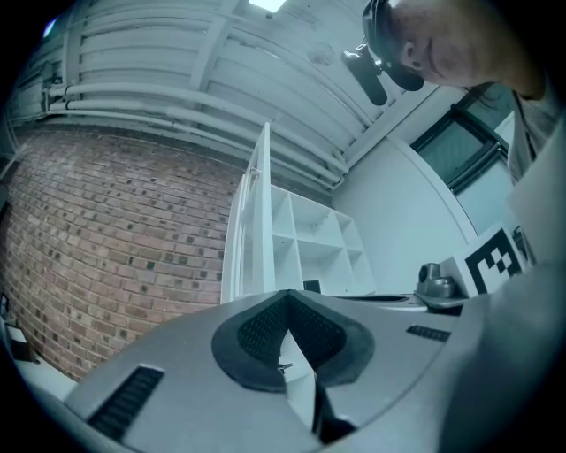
Q1. Would you say the door near (256, 222) or the spot at (294, 173) is farther from the camera?
A1. spot at (294, 173)

Q2. How far from the camera would you say the spot at (274, 134) is in cm? Digits only.
A2. 106.9

Q3. I'm wondering how far the spot at (376, 253) is from the door near (256, 222). (in cm) Digits only.
A3. 134.2

Q4. What is the depth value of the spot at (259, 105) in cm? Digits only.
A4. 105.1

